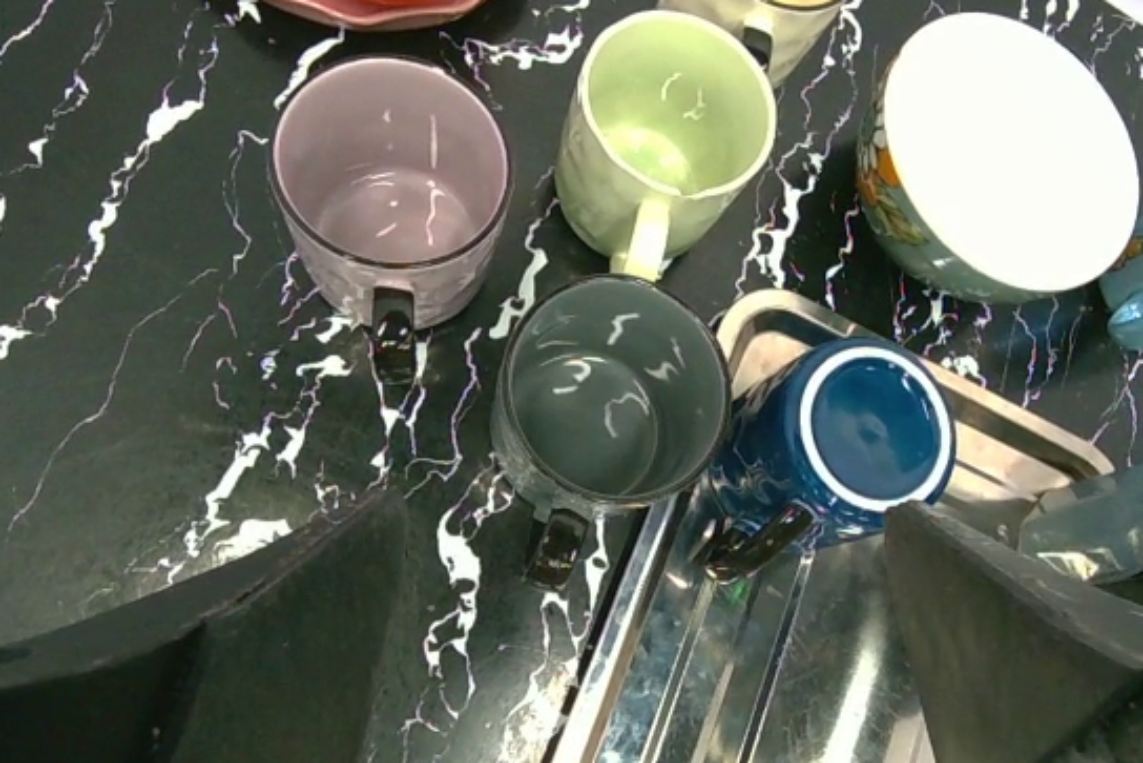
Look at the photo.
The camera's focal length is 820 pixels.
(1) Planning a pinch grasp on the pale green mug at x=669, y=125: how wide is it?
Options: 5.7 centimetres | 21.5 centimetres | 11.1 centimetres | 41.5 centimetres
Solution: 11.1 centimetres
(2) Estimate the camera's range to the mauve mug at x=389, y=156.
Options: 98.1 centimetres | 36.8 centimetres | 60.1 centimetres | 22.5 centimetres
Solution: 36.8 centimetres
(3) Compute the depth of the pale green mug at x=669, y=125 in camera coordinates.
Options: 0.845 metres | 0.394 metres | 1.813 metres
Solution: 0.394 metres
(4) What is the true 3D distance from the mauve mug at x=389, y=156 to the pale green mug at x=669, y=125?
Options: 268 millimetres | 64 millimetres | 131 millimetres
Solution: 131 millimetres
